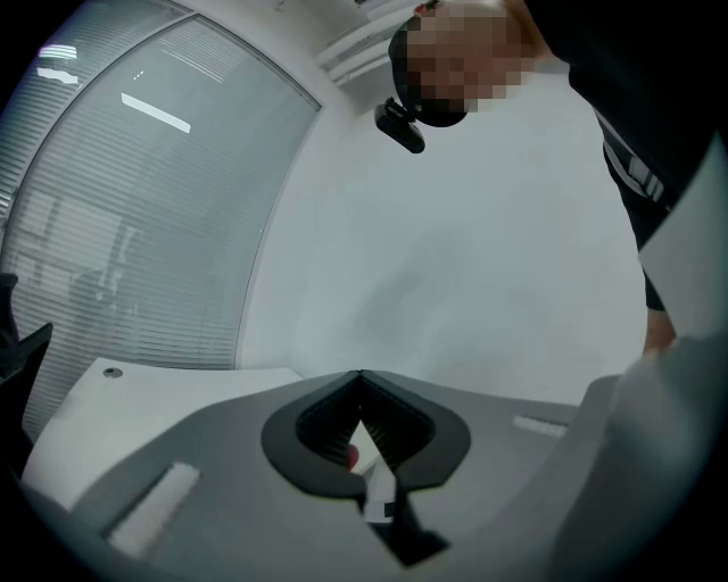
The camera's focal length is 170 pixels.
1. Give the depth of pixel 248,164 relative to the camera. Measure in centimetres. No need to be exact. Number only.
56
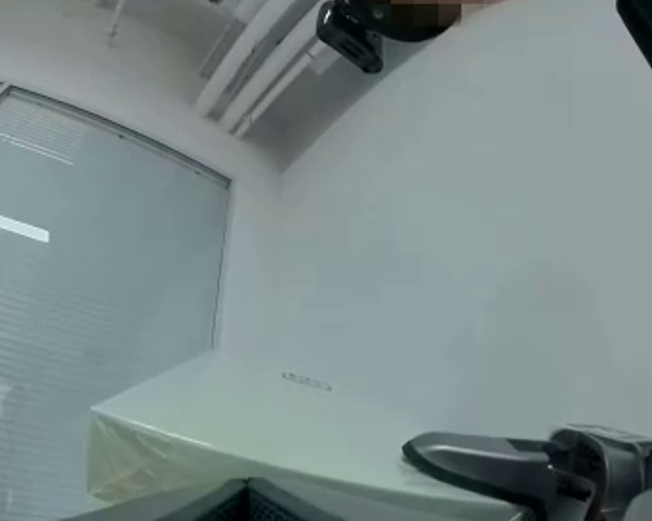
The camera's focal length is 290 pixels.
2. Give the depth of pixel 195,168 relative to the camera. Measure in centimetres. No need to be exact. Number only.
119
